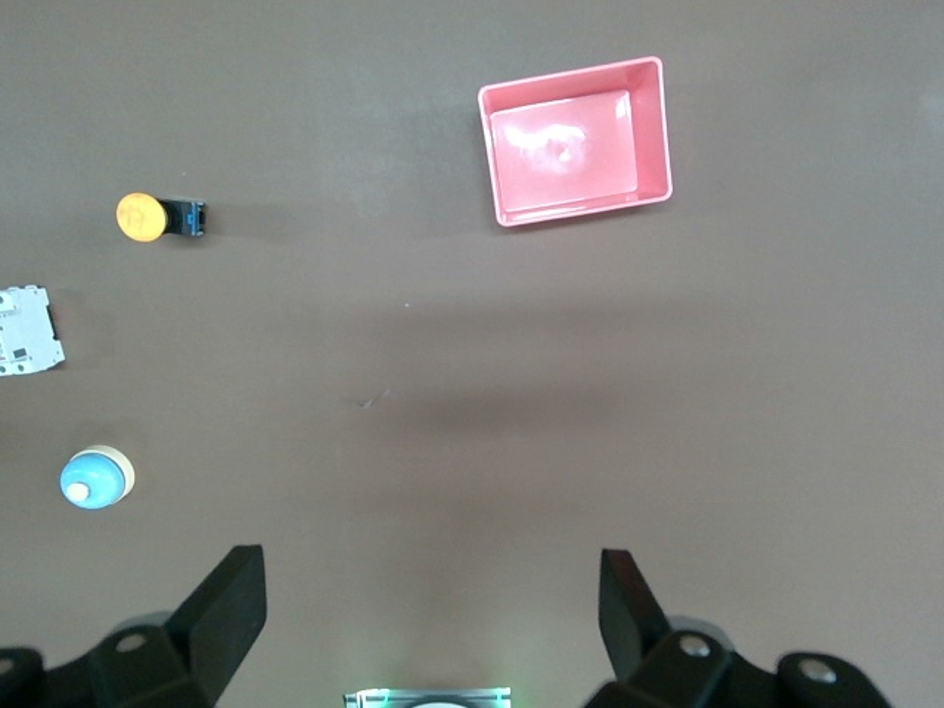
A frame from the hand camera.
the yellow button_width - 3.8cm
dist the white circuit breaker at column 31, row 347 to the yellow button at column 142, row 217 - 19.5cm
